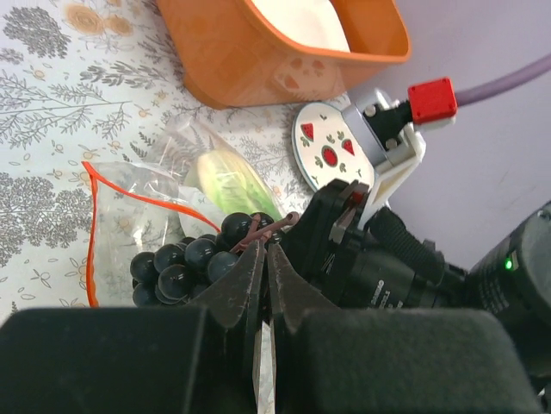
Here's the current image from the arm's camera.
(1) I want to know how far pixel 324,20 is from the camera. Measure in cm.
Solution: 58cm.
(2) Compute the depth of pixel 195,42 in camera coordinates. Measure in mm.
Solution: 401mm.
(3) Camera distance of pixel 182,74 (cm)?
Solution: 46cm.
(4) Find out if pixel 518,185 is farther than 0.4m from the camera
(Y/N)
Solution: Y.
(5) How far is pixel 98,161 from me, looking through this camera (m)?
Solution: 0.36m.
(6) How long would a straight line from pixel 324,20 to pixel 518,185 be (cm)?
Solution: 44cm.
